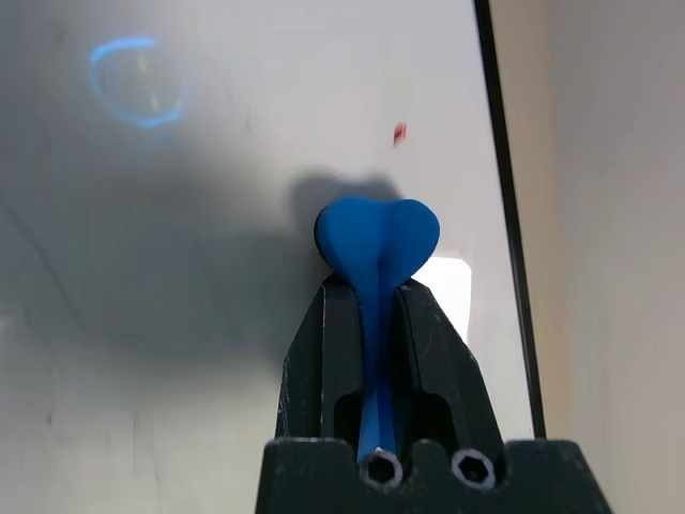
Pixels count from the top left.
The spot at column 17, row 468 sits 12.0 centimetres from the camera.
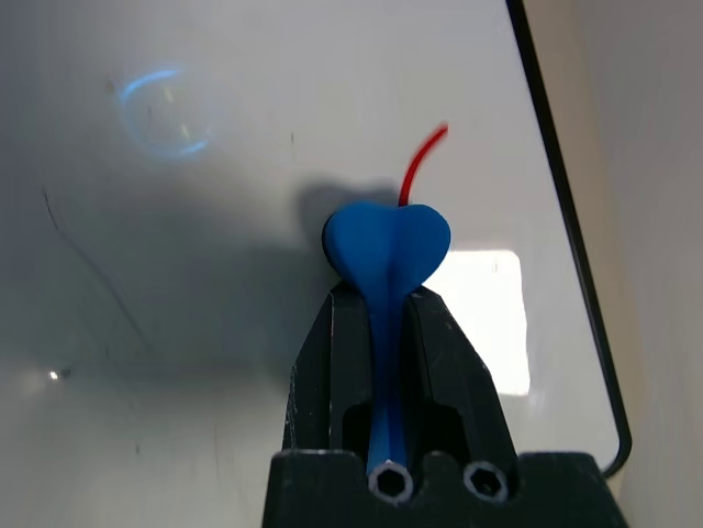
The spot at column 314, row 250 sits 12.8 centimetres from the camera.
